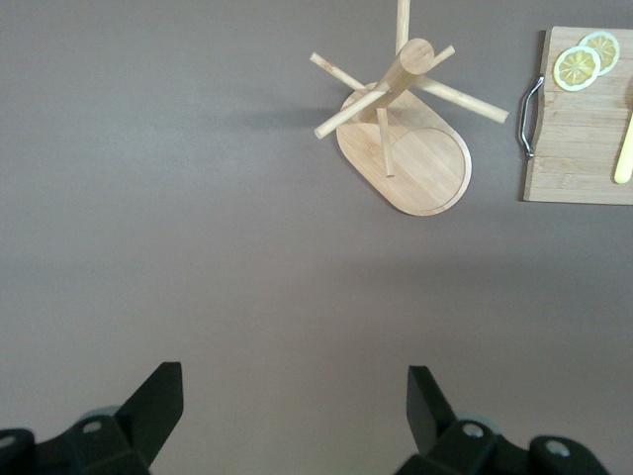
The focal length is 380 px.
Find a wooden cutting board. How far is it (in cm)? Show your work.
Location: (581, 126)
Edges: (578, 201), (584, 27)
Size in pixels = √((584 - 578)² + (201 - 27)²) = 174 px
Physical size ≈ 23.8 cm
Distance from the camera = focal length × physical size / size in pixels = 380 × 23.8 / 174 = 52.0 cm
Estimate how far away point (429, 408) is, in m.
0.119
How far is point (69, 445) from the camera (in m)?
0.097
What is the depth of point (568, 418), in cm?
64.7
